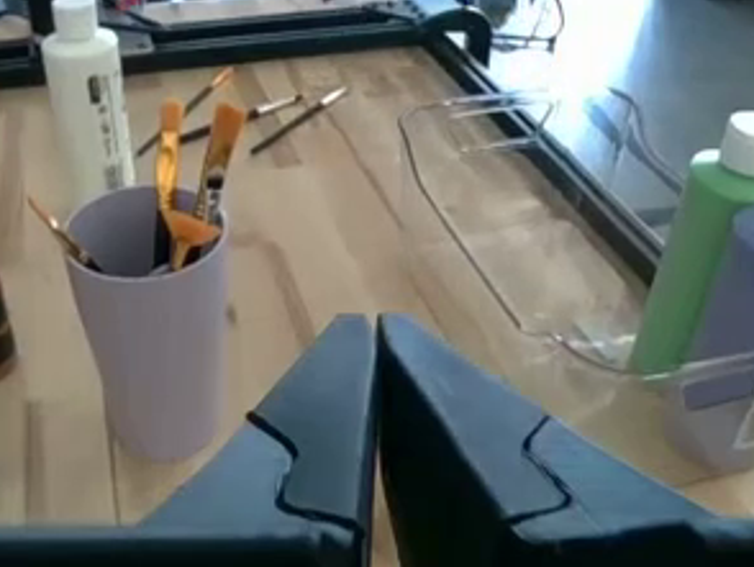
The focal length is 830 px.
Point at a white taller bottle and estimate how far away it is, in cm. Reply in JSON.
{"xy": [78, 50], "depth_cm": 52.7}
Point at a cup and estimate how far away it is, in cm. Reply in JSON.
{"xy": [152, 314], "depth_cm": 37.8}
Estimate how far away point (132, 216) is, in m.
0.414
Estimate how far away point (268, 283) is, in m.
0.558
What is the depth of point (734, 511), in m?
0.416
